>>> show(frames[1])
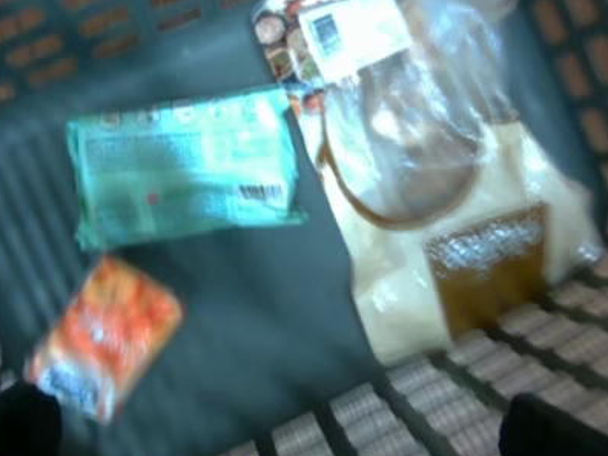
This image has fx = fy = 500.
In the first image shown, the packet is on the left.
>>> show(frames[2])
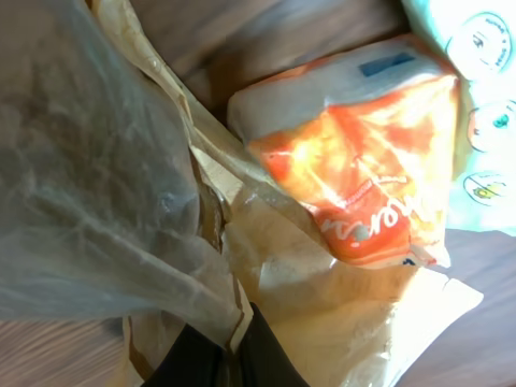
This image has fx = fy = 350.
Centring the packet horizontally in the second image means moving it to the left.
